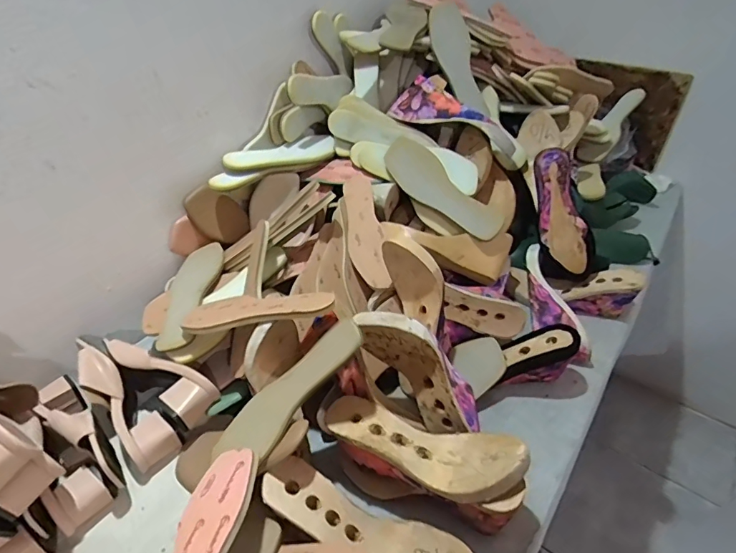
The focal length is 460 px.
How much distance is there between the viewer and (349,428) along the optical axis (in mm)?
552

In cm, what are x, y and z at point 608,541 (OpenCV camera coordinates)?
(63.1, 69.5, 120.0)

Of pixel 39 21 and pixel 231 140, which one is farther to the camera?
pixel 231 140

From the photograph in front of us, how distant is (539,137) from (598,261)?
0.27 meters

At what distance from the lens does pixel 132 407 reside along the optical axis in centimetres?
68.6

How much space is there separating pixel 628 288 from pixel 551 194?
0.20 m

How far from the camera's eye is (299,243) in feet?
2.66

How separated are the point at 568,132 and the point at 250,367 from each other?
73.7 centimetres

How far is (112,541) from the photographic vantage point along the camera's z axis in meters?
0.55

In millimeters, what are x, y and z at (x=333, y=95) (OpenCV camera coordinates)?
(-68, -353, 892)

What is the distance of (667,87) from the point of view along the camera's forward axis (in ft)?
3.50

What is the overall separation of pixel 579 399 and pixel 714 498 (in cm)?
96.6

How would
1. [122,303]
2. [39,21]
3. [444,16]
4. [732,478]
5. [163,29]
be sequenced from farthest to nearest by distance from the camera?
1. [732,478]
2. [444,16]
3. [122,303]
4. [163,29]
5. [39,21]

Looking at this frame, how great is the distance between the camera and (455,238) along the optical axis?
75.5cm

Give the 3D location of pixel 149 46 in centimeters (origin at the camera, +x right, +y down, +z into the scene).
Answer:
(-31.4, -32.9, 65.6)

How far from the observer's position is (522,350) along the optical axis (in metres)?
0.69

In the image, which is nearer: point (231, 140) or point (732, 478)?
point (231, 140)

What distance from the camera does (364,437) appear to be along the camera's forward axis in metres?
0.54

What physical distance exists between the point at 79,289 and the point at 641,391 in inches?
62.50

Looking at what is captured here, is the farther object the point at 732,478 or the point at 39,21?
the point at 732,478

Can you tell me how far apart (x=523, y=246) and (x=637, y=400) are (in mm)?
896

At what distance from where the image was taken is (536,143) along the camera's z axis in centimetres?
91.1

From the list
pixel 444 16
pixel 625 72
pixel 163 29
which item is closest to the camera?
pixel 163 29
